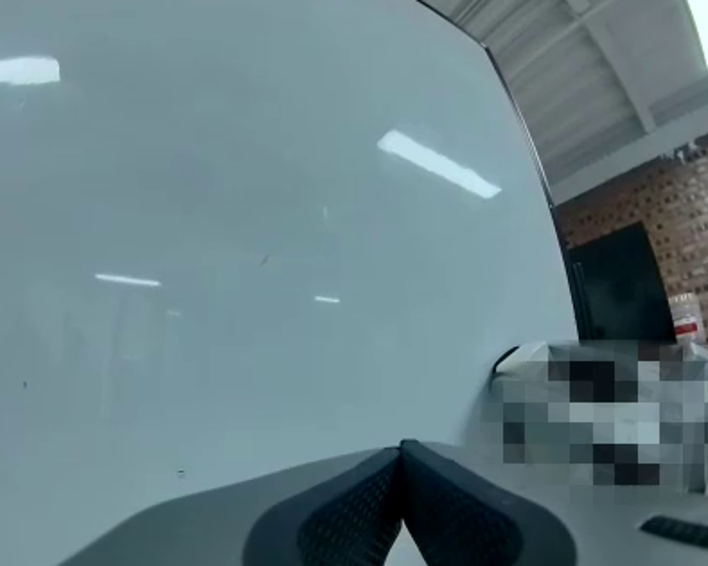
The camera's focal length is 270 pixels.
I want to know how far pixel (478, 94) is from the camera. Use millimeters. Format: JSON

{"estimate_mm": 337}

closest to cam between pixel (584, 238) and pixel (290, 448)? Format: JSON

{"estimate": "pixel (290, 448)"}

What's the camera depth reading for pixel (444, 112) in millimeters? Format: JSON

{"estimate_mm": 269}

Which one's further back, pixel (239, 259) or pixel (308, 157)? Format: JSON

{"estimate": "pixel (308, 157)"}

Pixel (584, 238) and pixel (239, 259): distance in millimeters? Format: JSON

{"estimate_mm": 2316}

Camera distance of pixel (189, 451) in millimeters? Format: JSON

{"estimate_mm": 98}

